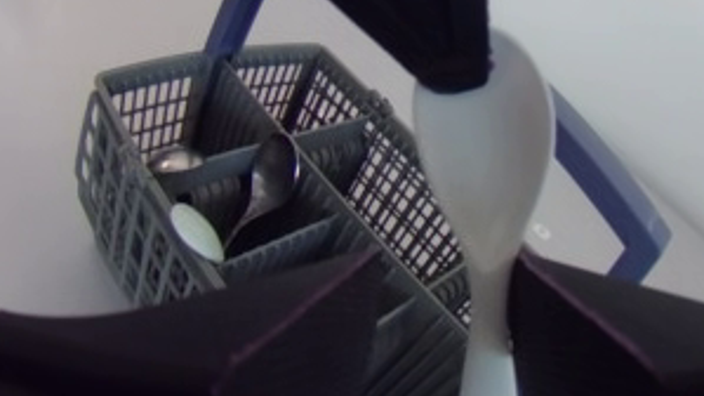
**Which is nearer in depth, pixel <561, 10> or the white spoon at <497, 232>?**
The white spoon at <497, 232>.

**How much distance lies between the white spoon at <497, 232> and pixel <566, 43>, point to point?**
Approximately 667 mm.

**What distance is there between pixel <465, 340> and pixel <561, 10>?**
Approximately 600 mm.

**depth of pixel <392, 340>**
Approximately 227 mm.

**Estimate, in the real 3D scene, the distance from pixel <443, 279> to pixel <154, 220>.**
Approximately 131 mm.

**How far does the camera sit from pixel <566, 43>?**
Approximately 671 mm.

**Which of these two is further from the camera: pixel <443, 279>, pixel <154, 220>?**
Pixel <443, 279>.

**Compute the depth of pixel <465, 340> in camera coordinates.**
Approximately 207 mm.

